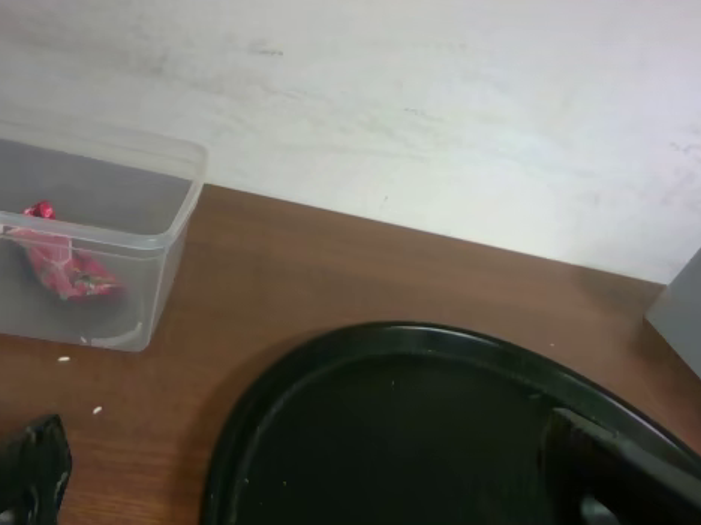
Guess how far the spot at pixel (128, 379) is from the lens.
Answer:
roughly 30.2 cm
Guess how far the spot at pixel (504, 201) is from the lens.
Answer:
roughly 64.8 cm
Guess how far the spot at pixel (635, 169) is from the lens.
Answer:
roughly 64.2 cm
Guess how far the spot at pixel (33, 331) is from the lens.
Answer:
roughly 29.8 cm
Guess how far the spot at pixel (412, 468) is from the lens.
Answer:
roughly 30.8 cm
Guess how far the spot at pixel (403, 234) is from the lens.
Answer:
roughly 63.2 cm
